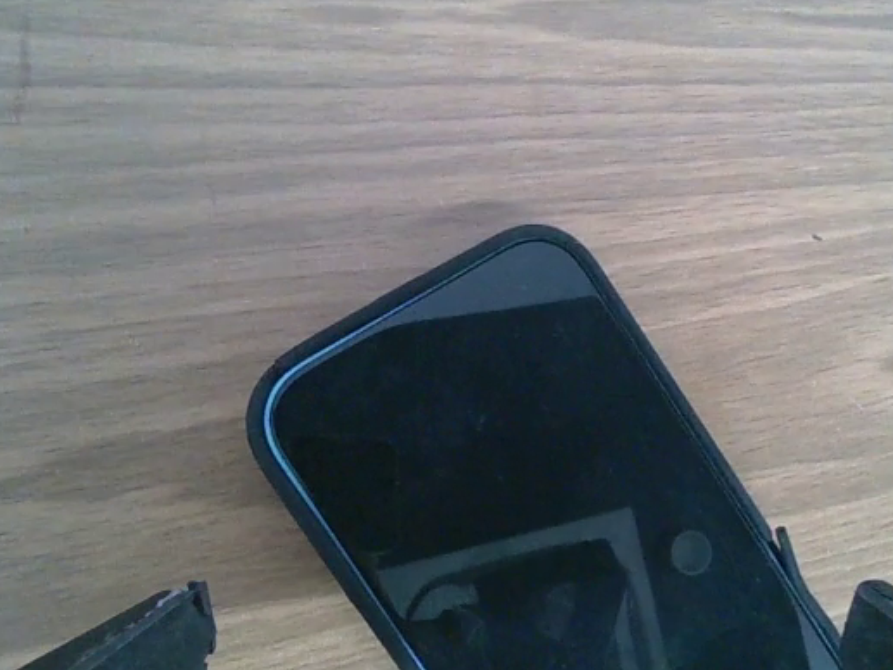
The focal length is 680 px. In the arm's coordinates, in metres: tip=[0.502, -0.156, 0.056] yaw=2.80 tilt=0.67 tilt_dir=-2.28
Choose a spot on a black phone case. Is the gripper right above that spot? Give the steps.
Black phone case: pixel (781, 553)
Spot straight below the gripper: (480, 603)
Error right in the image ≈ 0.065 m
Error up in the image ≈ 0.007 m
Image right, in the arm's axes = (cos(yaw), sin(yaw)) = (cos(2.80), sin(2.80)) = (-0.942, 0.335)
Image up, in the arm's axes = (-sin(yaw), cos(yaw)) = (-0.335, -0.942)
Move = error right · image right + error up · image up = 0.065 · (-0.942, 0.335) + 0.007 · (-0.335, -0.942) = (-0.064, 0.015) m
New position = tip + move = (0.502, -0.156) + (-0.064, 0.015) = (0.438, -0.141) m
Length of the move = √((-0.064)² + 0.015²) = 0.066 m
Lined up (within 0.02 m)? 0.066 ≥ 0.02, so no
